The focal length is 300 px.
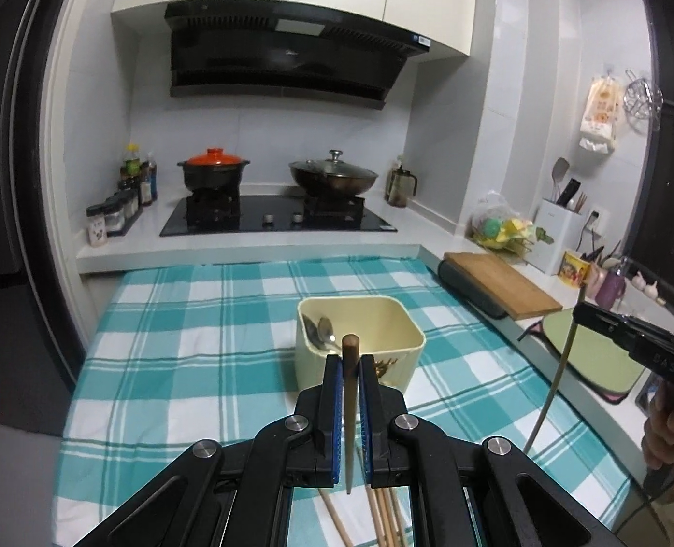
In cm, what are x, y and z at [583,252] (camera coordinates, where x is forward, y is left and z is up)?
(80.5, -88.9, 8.9)

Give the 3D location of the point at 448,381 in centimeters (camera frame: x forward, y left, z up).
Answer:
(47.3, -19.4, -18.8)

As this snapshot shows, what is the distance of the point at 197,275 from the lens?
0.671m

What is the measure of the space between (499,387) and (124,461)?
2.017 ft

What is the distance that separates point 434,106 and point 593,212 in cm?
77.7

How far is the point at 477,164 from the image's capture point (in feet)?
3.086

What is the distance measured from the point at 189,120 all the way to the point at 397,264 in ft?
3.241

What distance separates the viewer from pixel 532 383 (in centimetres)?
47.1

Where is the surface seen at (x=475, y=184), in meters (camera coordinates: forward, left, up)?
(0.976, -0.501, 0.331)

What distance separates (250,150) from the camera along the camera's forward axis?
44.97 inches

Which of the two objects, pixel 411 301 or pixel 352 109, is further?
pixel 352 109

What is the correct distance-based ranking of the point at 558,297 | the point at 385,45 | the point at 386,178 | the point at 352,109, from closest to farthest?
the point at 558,297, the point at 385,45, the point at 352,109, the point at 386,178

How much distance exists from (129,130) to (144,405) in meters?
1.099

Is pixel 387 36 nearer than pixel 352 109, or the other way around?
pixel 387 36

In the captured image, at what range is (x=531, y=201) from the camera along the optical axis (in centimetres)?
90.2

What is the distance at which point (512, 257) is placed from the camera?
949 millimetres

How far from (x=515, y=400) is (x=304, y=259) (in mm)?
611

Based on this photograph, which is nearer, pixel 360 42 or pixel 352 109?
pixel 360 42

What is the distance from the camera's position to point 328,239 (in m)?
0.839

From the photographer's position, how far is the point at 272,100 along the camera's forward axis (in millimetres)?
1066

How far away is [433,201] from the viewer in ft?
3.843

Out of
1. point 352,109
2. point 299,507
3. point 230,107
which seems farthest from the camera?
point 352,109

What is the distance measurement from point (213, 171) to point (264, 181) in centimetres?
41.5
